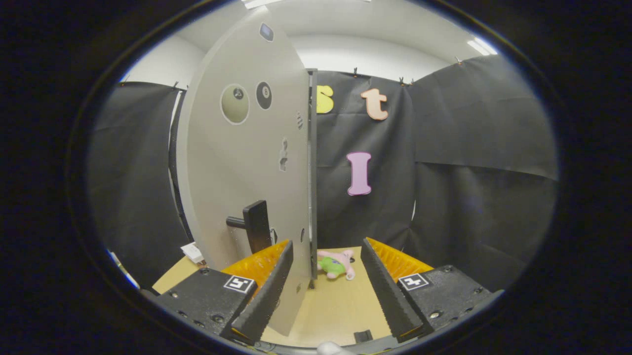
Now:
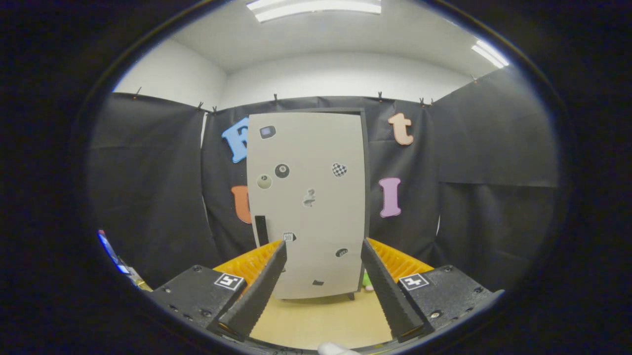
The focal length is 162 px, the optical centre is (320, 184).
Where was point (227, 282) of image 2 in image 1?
on the gripper
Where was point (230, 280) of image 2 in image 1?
on the gripper
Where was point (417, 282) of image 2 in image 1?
on the gripper
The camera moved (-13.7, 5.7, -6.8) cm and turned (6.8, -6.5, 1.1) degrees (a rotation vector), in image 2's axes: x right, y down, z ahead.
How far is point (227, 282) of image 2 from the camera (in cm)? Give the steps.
Same point in image 1: it moves with the camera, so can't triangulate
Estimated depth ≈ 6.4 cm
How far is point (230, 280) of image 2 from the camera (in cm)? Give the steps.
Same point in image 1: it moves with the camera, so can't triangulate
Estimated depth ≈ 6.7 cm
